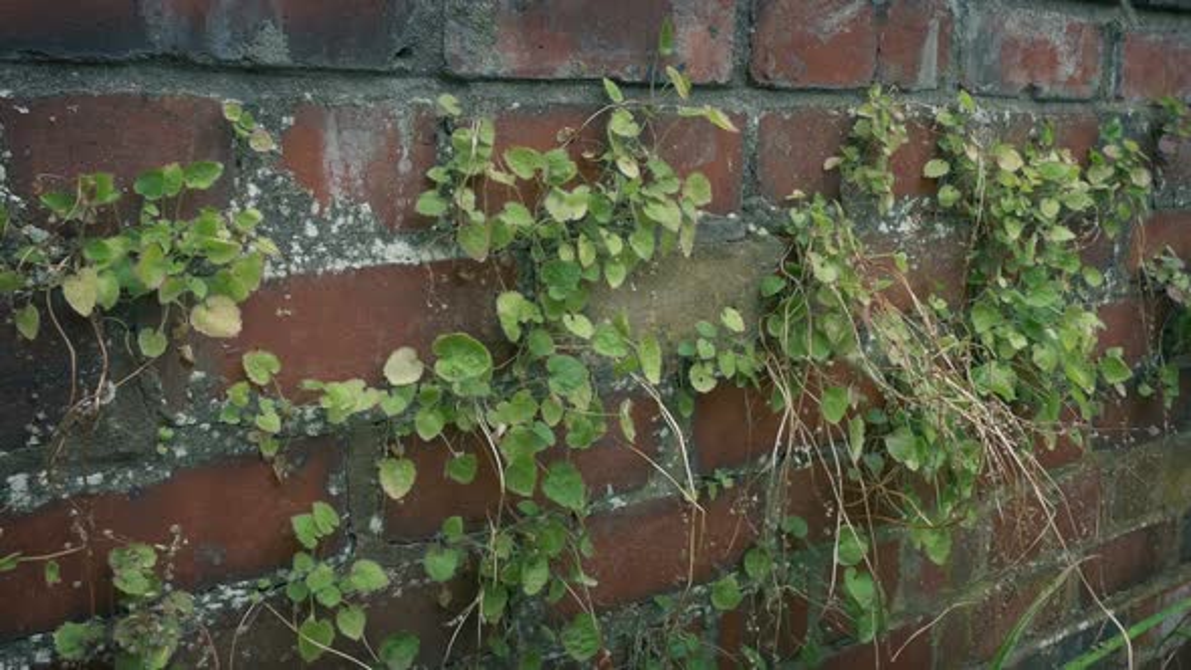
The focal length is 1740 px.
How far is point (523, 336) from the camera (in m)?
1.246
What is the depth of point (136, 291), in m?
1.089
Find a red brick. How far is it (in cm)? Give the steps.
Location: (364, 317)
Edge pixels: (221, 346), (507, 283)
Size in the image = √((507 - 221)² + (346 - 283)²) = 293 px
Actual size ≈ 20.0 cm
Distance = focal length · actual size / size in the image = 1740 · 20.0 / 293 = 118.8 cm
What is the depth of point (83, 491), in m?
1.106
